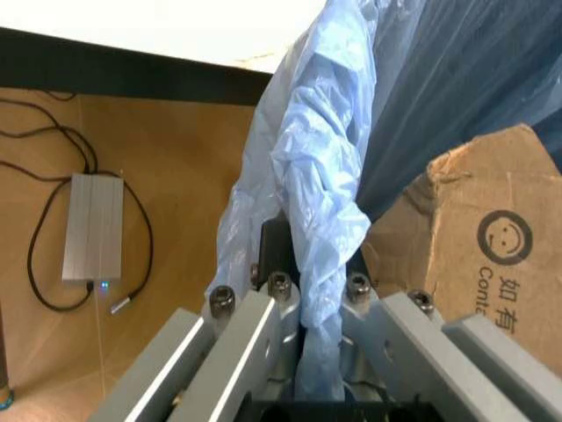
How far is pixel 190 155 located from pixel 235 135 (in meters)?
0.229

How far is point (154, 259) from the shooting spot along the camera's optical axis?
2.887 feet

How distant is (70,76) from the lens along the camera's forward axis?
18.5 cm

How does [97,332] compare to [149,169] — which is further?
[149,169]

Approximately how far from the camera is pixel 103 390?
0.701 m

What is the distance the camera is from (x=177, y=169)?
1040mm

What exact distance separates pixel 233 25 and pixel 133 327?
29.73 inches

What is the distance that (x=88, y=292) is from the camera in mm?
765

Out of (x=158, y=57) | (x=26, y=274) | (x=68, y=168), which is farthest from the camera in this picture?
(x=68, y=168)

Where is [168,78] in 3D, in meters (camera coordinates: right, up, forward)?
(-0.082, 0.075, 0.209)

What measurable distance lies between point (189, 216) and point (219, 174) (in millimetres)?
197

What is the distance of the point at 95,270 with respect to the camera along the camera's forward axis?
76.1cm

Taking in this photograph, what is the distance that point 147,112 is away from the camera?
1.066 m

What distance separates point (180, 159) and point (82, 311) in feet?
1.610

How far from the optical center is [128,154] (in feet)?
3.179

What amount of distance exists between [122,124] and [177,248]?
0.396m

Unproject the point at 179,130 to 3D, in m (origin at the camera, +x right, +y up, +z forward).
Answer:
(-0.387, 0.244, 1.107)

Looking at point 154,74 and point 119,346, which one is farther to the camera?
point 119,346

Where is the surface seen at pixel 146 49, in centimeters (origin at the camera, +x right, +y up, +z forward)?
(-8.6, 7.9, 18.3)

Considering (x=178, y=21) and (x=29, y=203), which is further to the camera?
(x=29, y=203)

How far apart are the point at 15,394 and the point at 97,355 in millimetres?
154

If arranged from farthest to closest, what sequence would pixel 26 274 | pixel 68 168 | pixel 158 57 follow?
pixel 68 168 > pixel 26 274 > pixel 158 57

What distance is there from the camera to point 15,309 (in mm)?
684
